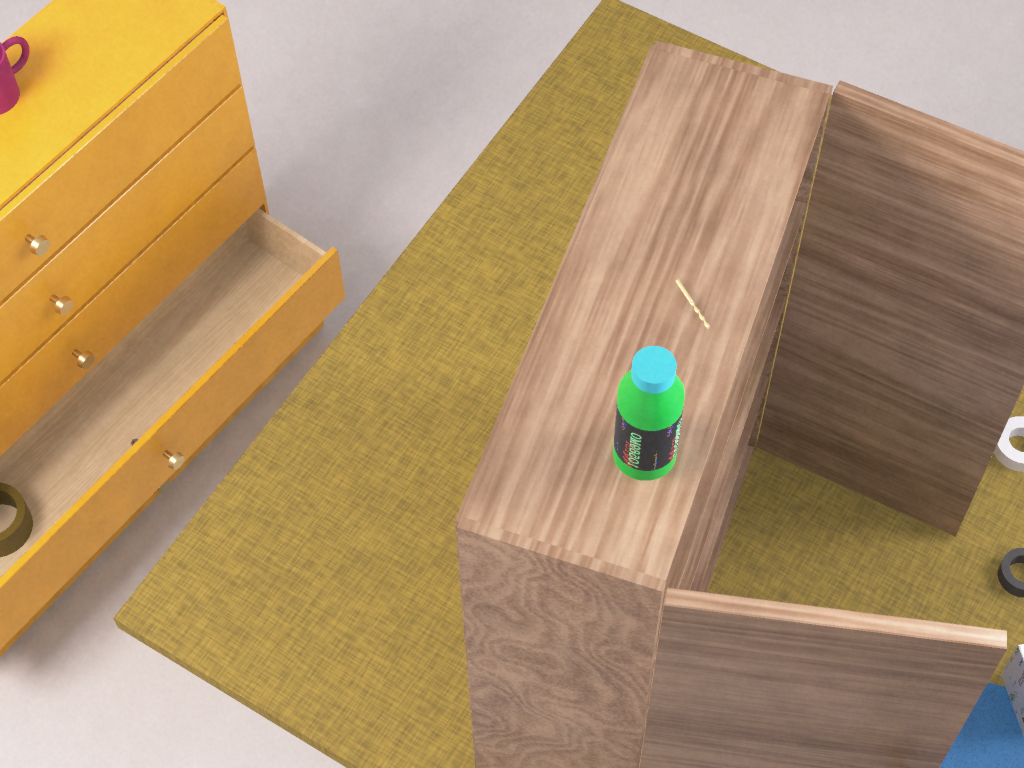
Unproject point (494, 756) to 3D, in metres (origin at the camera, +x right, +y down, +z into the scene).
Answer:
(-0.016, 0.349, 1.685)

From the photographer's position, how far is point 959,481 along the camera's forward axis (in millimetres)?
1868

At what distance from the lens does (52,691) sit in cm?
269.4

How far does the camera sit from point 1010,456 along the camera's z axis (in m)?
1.991

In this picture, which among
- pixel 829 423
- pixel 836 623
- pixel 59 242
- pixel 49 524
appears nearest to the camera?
pixel 836 623

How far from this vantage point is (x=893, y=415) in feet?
6.012

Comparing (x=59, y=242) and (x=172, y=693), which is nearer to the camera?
(x=59, y=242)

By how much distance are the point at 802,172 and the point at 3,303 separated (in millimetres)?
1300

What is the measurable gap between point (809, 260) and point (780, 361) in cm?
18.5

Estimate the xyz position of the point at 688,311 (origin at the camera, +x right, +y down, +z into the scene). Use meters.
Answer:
(0.136, -0.056, 1.386)

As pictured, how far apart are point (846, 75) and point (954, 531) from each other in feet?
5.045

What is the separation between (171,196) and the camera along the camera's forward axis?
8.449 feet

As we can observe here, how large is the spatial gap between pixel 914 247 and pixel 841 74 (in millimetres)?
1770

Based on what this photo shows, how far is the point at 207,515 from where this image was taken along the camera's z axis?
1985 millimetres

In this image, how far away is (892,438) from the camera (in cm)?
186.7

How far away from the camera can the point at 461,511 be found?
1.298 metres

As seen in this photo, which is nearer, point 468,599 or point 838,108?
point 468,599
